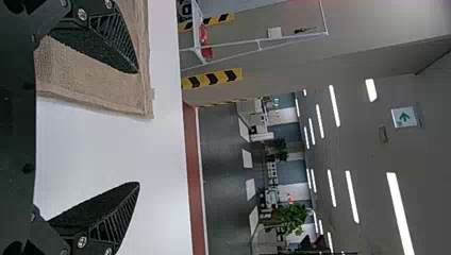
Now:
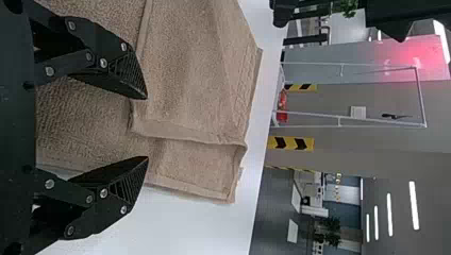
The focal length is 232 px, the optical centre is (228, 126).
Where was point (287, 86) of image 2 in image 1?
[206, 20]
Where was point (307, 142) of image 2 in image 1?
[236, 72]
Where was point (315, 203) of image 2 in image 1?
[261, 130]
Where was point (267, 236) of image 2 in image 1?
[225, 168]
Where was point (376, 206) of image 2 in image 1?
[309, 118]
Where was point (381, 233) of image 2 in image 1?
[316, 138]
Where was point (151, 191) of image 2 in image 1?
[55, 104]
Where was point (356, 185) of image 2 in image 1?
[293, 105]
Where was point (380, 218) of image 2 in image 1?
[313, 126]
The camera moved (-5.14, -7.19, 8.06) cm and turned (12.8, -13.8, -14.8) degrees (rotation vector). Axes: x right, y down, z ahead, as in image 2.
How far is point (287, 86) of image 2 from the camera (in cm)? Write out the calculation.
Same point in image 1: (206, 20)
Lens distortion: small
With the camera's turn undone = (206, 20) rotated by (-12.8, 13.8, 14.8) degrees = (281, 81)
Disparity in x = 281 - 287 = -6 px, too small to triangulate
Depth by eye ≈ 247.7 cm
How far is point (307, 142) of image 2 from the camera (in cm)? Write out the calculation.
Same point in image 1: (236, 72)
Lens distortion: small
With the camera's turn undone = (236, 72) rotated by (-12.8, 13.8, 14.8) degrees = (300, 135)
Disparity in x = 300 - 307 = -7 px, too small to triangulate
Depth by eye ≈ 212.8 cm
